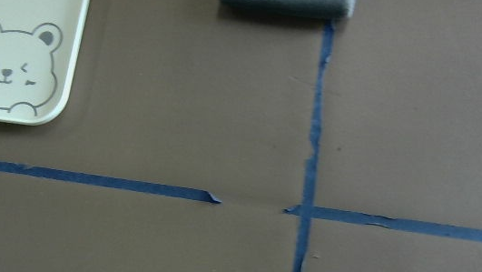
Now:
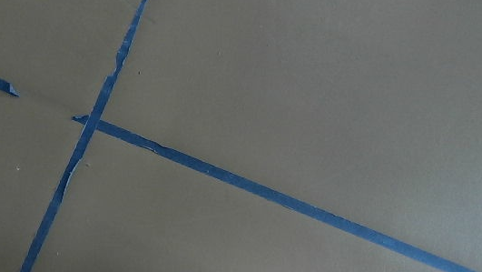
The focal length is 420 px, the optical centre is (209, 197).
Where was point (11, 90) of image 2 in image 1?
[212, 198]
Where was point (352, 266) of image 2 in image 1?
out of view
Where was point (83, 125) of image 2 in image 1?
[298, 215]
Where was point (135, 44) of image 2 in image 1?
[326, 120]
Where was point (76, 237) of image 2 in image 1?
out of view
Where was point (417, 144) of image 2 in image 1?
out of view
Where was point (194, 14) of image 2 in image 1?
[378, 76]
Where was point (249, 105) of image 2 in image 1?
[469, 151]
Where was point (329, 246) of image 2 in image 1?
out of view
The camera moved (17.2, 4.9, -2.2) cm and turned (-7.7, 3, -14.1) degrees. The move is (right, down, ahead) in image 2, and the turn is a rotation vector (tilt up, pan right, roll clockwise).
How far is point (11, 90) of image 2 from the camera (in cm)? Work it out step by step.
Same point in image 1: (212, 198)
Lens distortion: small
With the camera's turn undone = (212, 198) rotated by (7.7, -3, 14.1) degrees = (197, 140)
Disparity in x = 197 − 11 = 186 px
Pixels from centre = 197 − 209 = -12 px
Depth = (focal length × move right − pixels from centre × move ahead) ÷ disparity = (420 × 17.2 − (-12) × (-2.2)) ÷ 186 = (7224 − 26.4) ÷ 186 = 7197.6 ÷ 186 = 38.7 cm
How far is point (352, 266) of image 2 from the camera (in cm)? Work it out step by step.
Same point in image 1: out of view, so can't triangulate
Depth ≈ 36.4 cm
